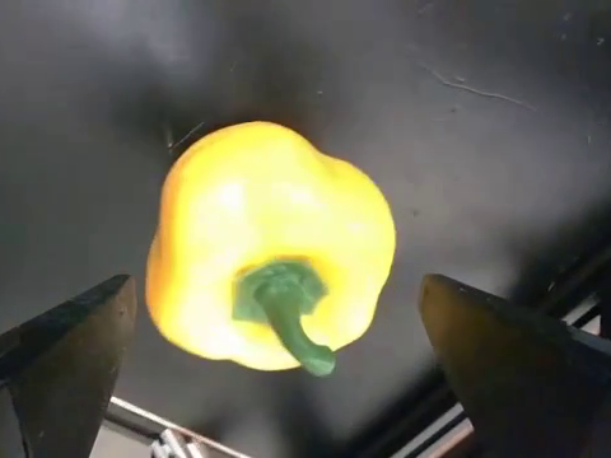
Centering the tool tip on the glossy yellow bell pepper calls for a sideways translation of 0.5 cm to the left.
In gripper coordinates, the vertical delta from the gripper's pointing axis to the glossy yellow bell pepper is 1.3 cm up.
